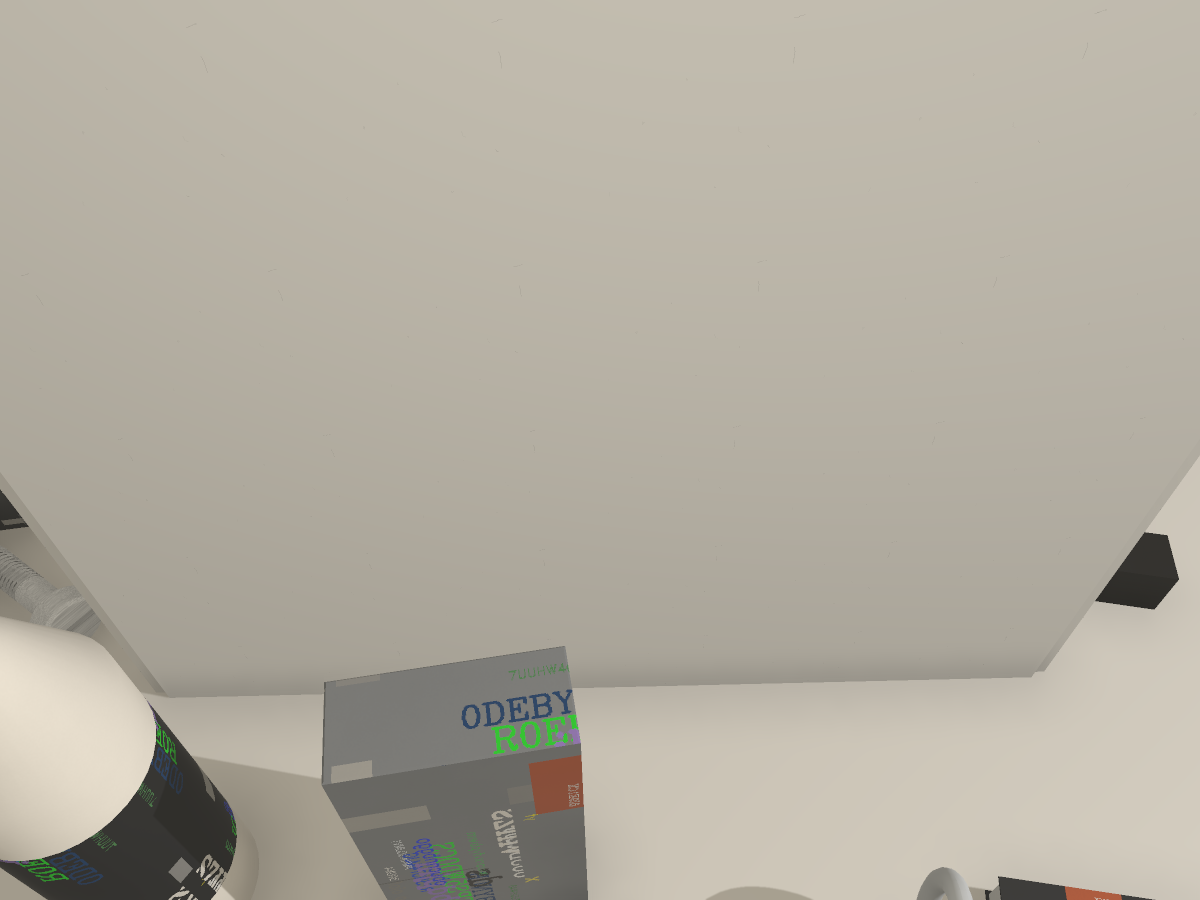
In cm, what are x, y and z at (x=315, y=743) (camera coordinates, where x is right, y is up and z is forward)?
(-16.1, -16.6, 53.5)

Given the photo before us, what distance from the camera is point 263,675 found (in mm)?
536

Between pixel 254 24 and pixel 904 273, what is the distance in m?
0.220

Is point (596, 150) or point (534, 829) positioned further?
point (534, 829)

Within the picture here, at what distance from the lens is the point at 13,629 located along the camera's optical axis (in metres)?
0.323

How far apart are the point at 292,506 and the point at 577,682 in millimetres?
211

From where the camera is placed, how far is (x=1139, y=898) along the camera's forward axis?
45.7 cm

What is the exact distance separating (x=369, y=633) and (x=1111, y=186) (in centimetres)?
39.5

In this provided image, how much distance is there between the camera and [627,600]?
486mm

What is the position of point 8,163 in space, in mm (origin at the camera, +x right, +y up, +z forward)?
(-181, 88, 290)

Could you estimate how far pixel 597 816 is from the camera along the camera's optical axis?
507mm

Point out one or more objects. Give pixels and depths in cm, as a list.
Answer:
- box (462,778): 34.2 cm

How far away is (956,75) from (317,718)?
46.1 centimetres

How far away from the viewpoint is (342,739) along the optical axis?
337 mm

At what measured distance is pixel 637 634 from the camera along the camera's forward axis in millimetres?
512

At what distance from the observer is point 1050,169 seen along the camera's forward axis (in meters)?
0.301

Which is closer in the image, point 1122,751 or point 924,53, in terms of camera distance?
point 924,53
